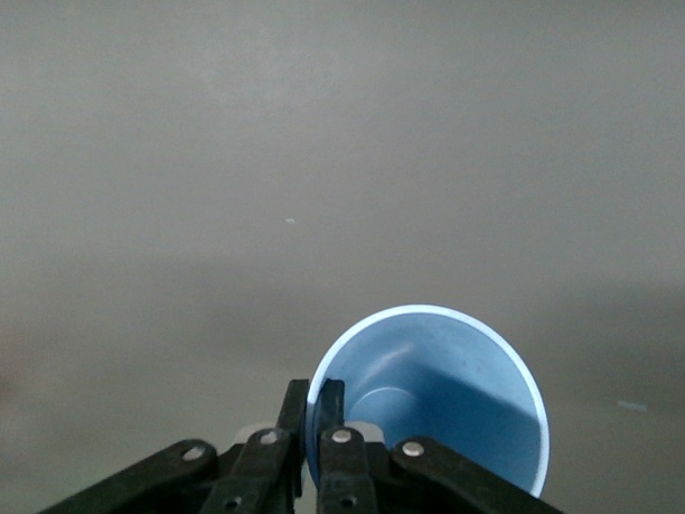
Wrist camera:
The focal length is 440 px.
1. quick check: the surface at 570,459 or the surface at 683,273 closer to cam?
surface at 683,273
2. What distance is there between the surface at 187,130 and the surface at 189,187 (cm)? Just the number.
6.8
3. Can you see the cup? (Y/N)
Y
